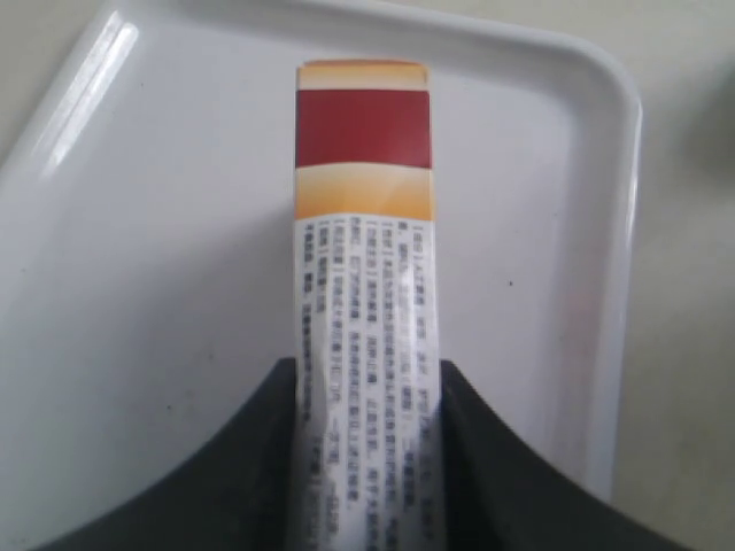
depth at the tray at [172, 230] - 18.4 cm.
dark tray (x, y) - Dark tray not found.
box position in the image - [364, 264]
